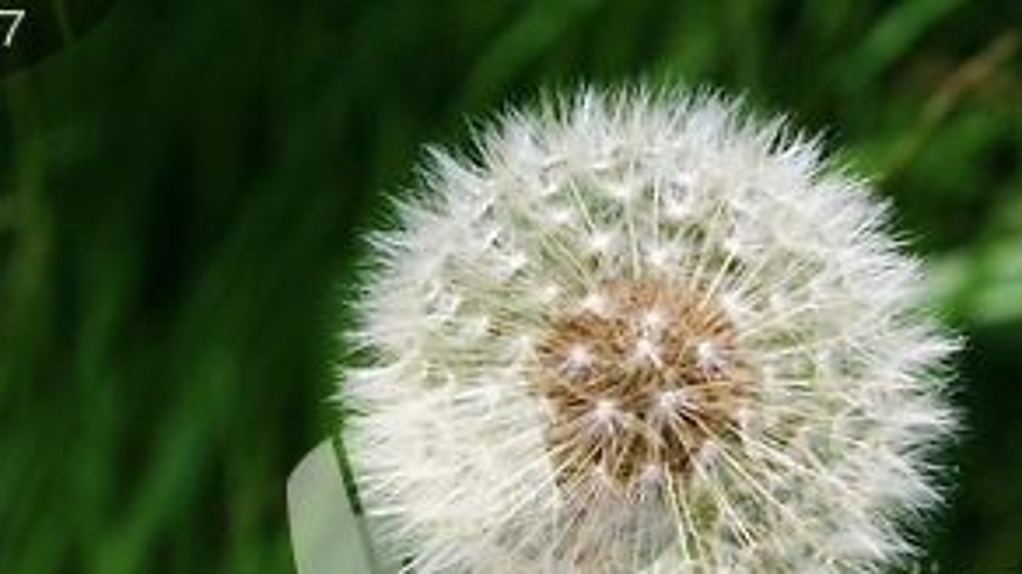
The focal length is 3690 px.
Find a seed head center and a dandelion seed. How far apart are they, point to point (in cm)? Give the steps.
Seed head center: at (638, 379), depth ≈ 30.0 cm
Dandelion seed: at (649, 379), depth ≈ 30.1 cm
Gap across the image ≈ 0.1 cm
Depth gap = 30.1 - 30.0 = 0.1 cm
Straight-line distance = √(gap across the image² + depth gap²) = √(0.1² + 0.1²) = 0.1 cm
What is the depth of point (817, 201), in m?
0.324
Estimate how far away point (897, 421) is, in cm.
31.3
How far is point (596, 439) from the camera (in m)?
0.303
